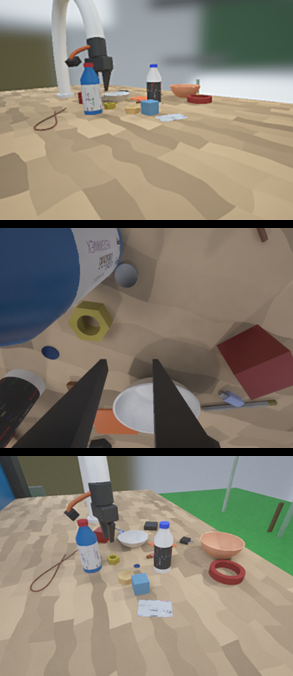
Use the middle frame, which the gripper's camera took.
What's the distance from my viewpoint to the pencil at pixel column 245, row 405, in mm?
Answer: 250 mm
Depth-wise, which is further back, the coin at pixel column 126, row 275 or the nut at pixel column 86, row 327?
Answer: the nut
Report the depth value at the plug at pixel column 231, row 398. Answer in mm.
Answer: 234 mm
